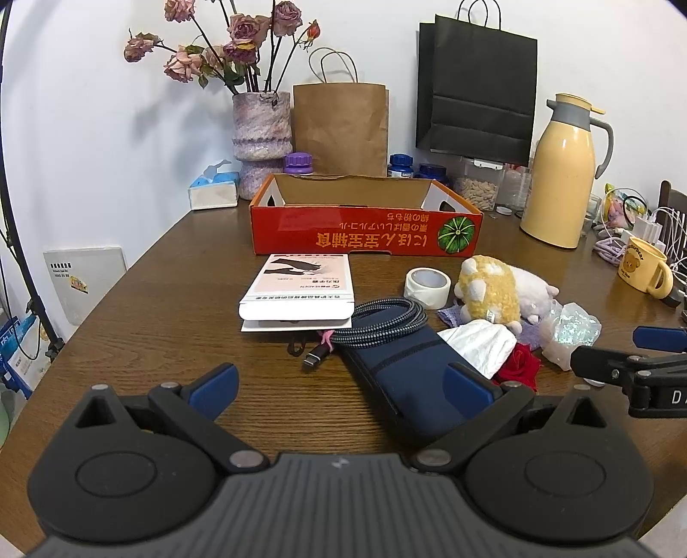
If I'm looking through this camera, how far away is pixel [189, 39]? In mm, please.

541

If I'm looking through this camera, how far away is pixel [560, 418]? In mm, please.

63

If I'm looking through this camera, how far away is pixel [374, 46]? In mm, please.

589

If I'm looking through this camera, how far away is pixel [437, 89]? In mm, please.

554

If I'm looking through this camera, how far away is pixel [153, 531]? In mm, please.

34

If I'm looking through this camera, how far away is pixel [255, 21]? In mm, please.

395

